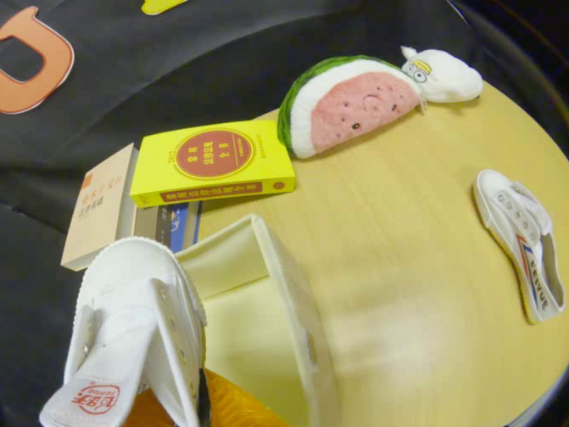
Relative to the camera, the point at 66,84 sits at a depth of 42.7 cm.
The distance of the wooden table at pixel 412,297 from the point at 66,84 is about 82.5 cm.
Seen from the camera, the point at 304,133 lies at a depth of 43.3 cm.
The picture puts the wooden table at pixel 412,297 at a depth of 31.0 cm.
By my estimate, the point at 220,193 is 42.7 cm from the camera.
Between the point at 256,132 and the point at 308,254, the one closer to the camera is the point at 308,254.
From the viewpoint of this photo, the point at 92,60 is 41.8 cm away.
